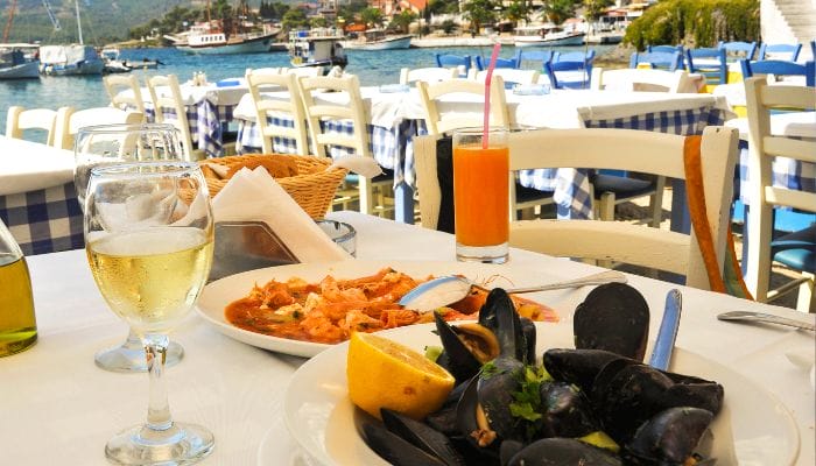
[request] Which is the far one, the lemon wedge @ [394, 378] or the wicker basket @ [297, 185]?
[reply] I'd go with the wicker basket.
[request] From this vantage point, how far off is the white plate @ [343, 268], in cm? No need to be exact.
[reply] The depth is 102 cm.
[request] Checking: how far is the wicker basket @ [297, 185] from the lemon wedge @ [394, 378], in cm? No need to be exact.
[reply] Estimated: 46 cm.
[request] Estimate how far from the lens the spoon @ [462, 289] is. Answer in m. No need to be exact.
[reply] Looks like 0.92 m.
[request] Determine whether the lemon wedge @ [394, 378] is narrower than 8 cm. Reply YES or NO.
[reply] YES
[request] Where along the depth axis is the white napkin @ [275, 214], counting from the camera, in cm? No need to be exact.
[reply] Maybe 103 cm.
